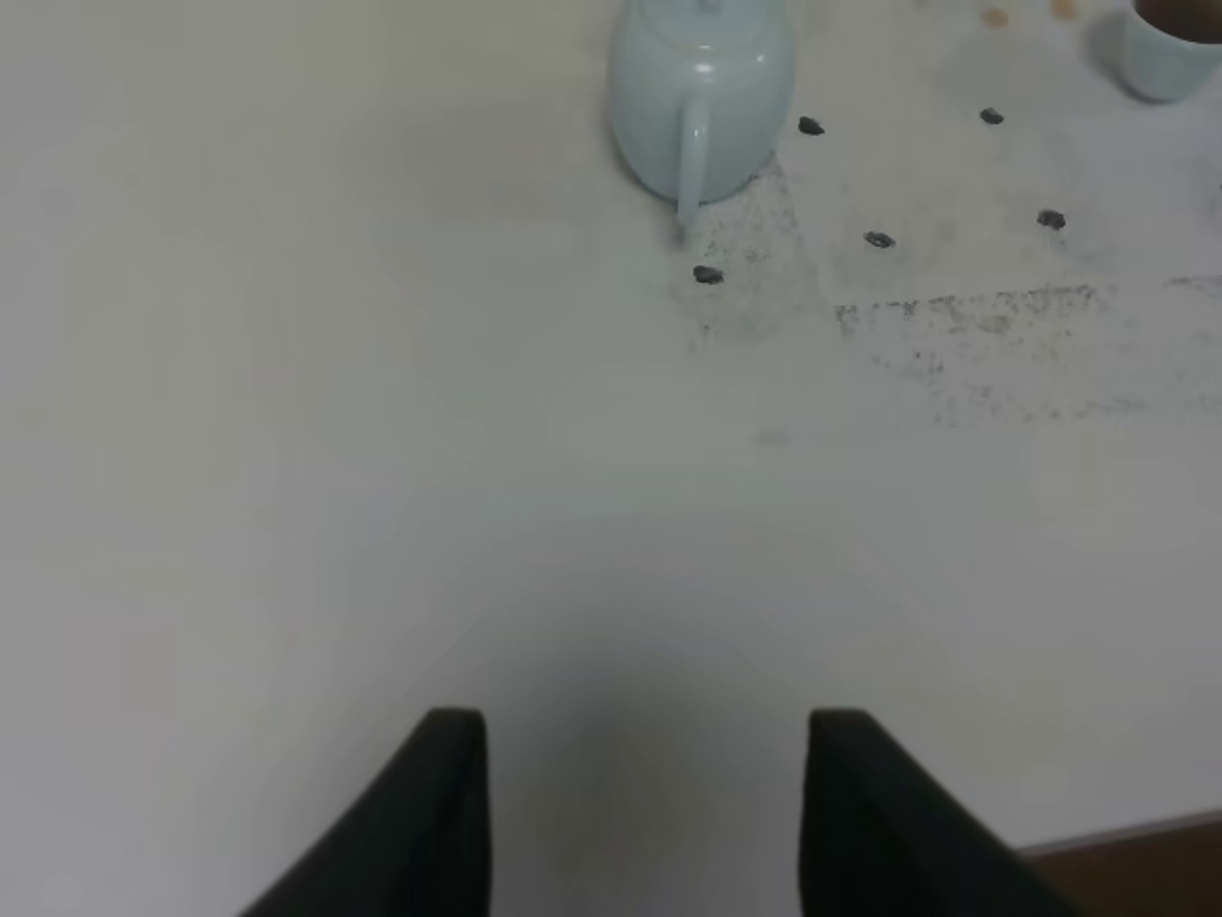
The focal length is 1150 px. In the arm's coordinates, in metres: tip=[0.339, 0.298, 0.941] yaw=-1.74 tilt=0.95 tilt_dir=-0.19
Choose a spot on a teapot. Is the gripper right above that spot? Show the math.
Teapot: pixel (701, 88)
Where the gripper would land: below the image
Offset right in the image ≈ 0.031 m
Offset up in the image ≈ 0.279 m
Image right, in the arm's axes = (cos(yaw), sin(yaw)) = (cos(-1.74), sin(-1.74)) = (-0.168, -0.986)
Image up, in the arm's axes = (-sin(yaw), cos(yaw)) = (0.986, -0.168)
Move = offset right × image right + offset up × image up = 0.031 × (-0.168, -0.986) + 0.279 × (0.986, -0.168) = (0.270, -0.077) m
New position = tip + move = (0.339, 0.298) + (0.270, -0.077) = (0.609, 0.221) m
Length of the move = √(0.270² + (-0.077)²) = 0.281 m
Lined up (within 0.02 m)? 0.281 ≥ 0.02, so no
